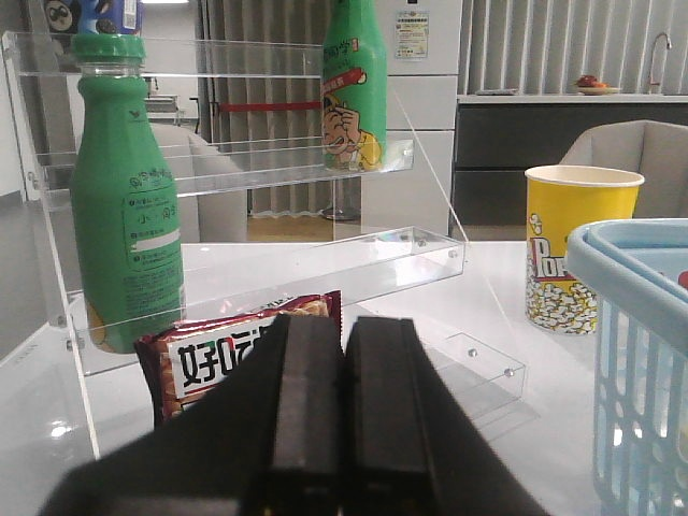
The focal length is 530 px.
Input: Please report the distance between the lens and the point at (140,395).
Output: 19 inches.
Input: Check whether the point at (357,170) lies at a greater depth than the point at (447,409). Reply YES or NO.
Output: YES.
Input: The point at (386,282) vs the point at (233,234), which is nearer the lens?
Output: The point at (386,282).
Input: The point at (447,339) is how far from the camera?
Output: 24 inches.
